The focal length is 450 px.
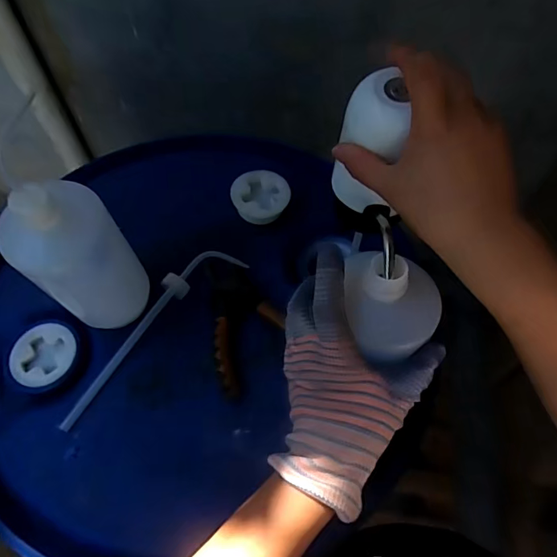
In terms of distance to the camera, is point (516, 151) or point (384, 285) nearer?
point (384, 285)

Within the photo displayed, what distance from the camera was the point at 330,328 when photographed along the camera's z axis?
306 millimetres

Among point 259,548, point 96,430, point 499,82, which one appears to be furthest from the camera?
point 499,82

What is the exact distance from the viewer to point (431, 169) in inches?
11.33

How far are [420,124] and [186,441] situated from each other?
37.1cm

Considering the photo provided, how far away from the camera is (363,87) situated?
1.048ft

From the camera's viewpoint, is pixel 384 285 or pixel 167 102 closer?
pixel 384 285

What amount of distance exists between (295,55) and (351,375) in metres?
0.920

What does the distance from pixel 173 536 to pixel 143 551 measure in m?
0.031

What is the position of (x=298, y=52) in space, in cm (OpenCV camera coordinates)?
(4.4, -51.1, 102.0)

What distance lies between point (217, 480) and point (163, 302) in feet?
0.660

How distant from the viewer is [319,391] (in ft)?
1.031

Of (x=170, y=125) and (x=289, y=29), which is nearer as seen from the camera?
(x=289, y=29)

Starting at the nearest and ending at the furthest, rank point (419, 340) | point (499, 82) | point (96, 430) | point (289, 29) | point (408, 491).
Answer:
point (419, 340), point (96, 430), point (289, 29), point (499, 82), point (408, 491)

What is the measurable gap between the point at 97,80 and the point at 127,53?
12.4cm

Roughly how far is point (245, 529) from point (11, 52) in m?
1.128

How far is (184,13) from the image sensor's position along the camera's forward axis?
99.8cm

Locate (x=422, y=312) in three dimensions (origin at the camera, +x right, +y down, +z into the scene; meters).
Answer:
(0.106, 0.025, 0.332)

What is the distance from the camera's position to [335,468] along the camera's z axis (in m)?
0.295

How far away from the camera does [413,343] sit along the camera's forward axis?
0.327m

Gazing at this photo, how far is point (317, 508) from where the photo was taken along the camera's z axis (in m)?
0.289

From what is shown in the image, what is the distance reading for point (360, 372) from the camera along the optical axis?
0.306m

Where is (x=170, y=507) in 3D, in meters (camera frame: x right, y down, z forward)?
(-0.107, 0.226, 0.446)
